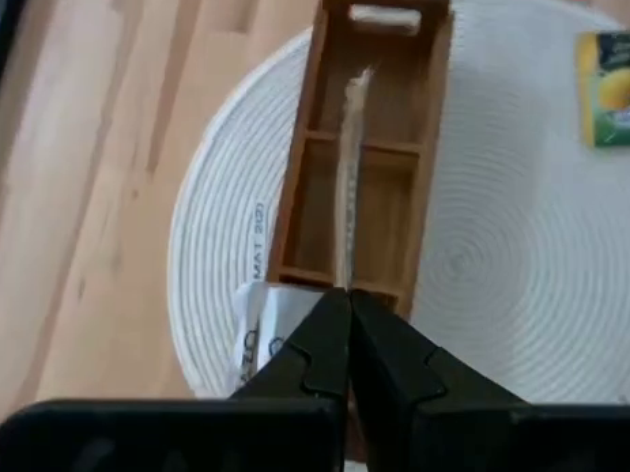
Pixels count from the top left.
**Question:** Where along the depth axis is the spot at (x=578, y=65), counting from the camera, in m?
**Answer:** Its depth is about 0.279 m.

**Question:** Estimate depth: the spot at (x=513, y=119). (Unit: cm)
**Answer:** Approximately 28.2 cm.

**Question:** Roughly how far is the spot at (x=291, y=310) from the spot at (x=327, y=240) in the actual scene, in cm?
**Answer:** Around 4.8 cm.

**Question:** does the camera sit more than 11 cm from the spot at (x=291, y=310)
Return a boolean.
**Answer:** True

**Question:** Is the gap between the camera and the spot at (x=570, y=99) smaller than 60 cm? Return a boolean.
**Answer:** True

